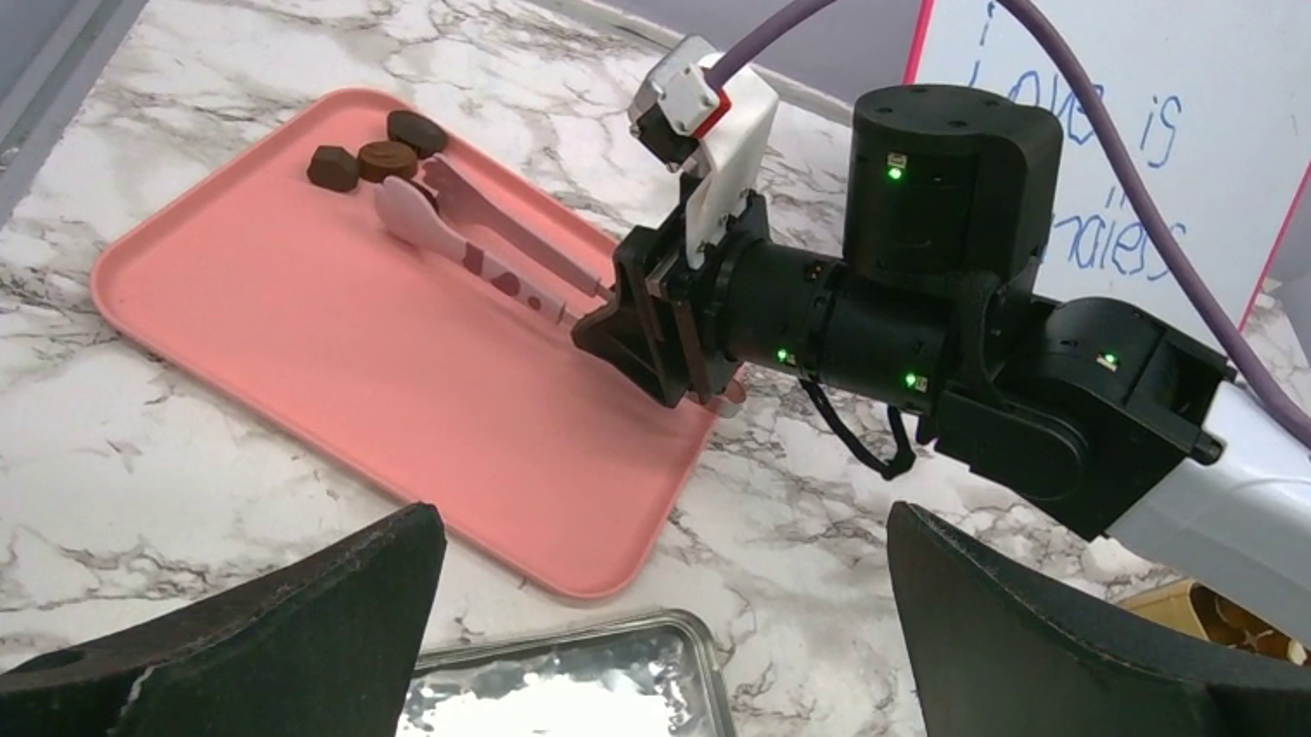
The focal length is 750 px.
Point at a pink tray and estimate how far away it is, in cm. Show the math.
Pixel: (338, 327)
Edges: (202, 182), (689, 473)
Span in the image = √((689 - 202)² + (473 - 182)²) = 567 px
Actual span ≈ 31.0 cm
Depth = focal length · actual span / span in the image = 750 · 31.0 / 567 = 41.0 cm
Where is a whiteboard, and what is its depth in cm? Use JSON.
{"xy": [1218, 73], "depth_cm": 54.2}
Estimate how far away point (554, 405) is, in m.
0.431
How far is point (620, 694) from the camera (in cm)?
37.2
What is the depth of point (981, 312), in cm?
26.5
